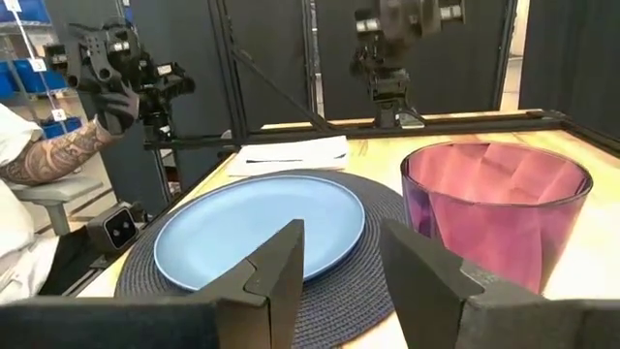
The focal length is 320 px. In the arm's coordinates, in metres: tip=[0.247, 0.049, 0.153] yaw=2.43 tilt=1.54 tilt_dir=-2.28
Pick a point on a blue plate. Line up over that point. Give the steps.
Blue plate: at (258, 233)
Where the gripper would land: below the image
Offset right in the image ≈ -0.097 m
Offset up in the image ≈ 0.257 m
Image right, in the arm's axes = (cos(yaw), sin(yaw)) = (cos(2.43), sin(2.43)) = (-0.757, 0.653)
Image up, in the arm's axes = (-sin(yaw), cos(yaw)) = (-0.653, -0.757)
Move = offset right × image right + offset up × image up = -0.097 × (-0.757, 0.653) + 0.257 × (-0.653, -0.757) = (-0.094, -0.258) m
Goal = tip + move = (0.247, 0.049) + (-0.094, -0.258) = (0.153, -0.209) m
Length of the move = √((-0.094)² + (-0.258)²) = 0.275 m
Lined up before the move (within 0.02 m)? 0.275 ≥ 0.02, so no
